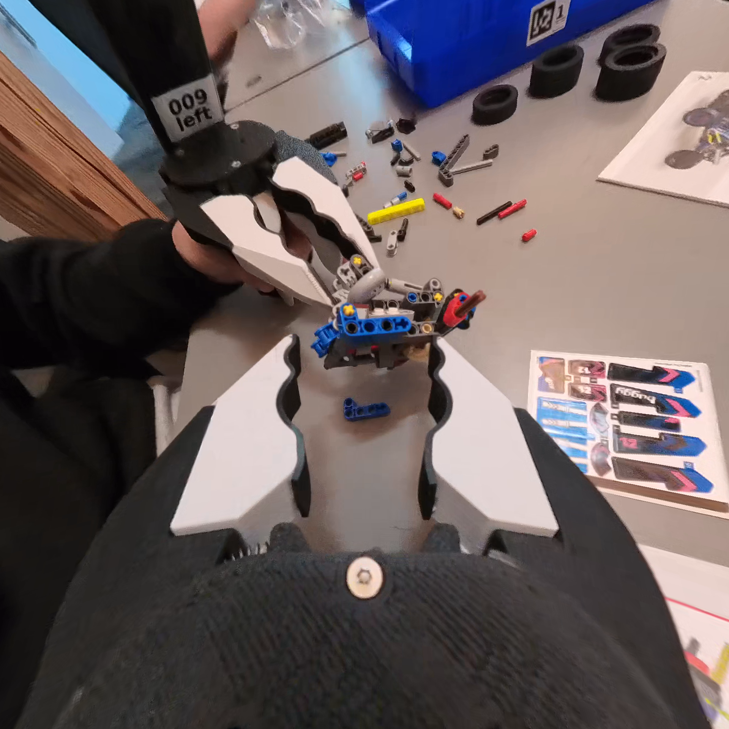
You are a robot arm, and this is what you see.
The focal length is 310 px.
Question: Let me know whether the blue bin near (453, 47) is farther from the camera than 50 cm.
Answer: nope

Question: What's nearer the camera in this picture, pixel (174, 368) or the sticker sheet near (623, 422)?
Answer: sticker sheet near (623, 422)

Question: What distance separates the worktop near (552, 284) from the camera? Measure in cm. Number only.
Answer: 21.6

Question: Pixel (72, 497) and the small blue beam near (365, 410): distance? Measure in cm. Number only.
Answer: 24.8

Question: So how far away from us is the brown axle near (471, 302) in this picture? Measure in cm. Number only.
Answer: 13.0

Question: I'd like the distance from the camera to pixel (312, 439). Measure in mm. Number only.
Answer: 220

